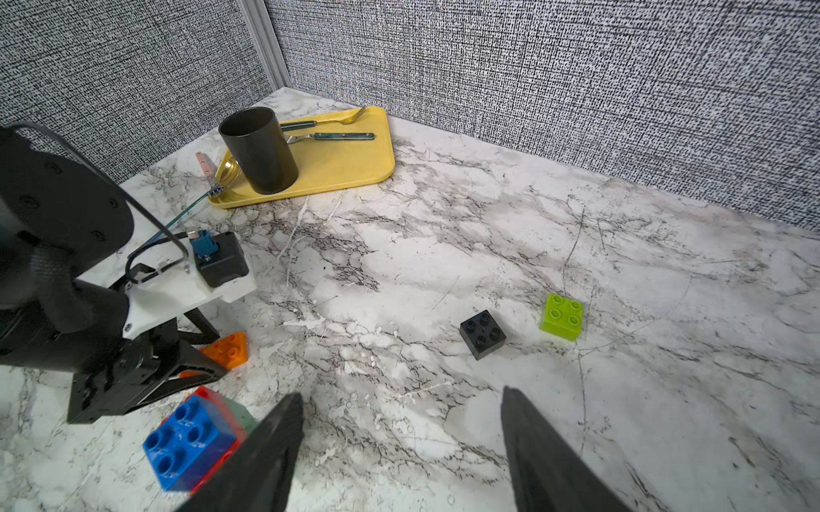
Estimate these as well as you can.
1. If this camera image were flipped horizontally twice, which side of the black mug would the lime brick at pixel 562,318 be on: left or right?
right
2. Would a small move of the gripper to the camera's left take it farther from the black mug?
no
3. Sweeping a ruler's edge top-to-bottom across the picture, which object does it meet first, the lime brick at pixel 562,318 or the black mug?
the black mug
